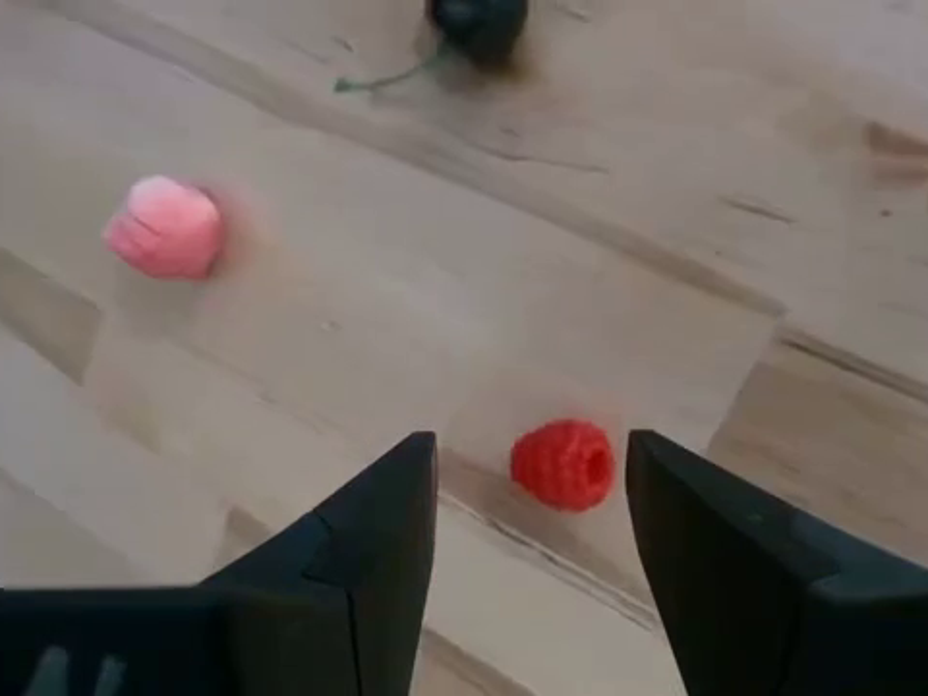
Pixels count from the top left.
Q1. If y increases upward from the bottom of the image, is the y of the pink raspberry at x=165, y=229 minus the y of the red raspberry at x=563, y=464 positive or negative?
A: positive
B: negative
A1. A

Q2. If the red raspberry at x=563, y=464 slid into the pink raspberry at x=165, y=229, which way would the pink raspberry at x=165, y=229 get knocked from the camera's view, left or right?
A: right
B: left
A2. B

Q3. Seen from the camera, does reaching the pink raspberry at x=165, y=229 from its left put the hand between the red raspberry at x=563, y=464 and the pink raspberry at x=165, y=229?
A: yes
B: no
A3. B

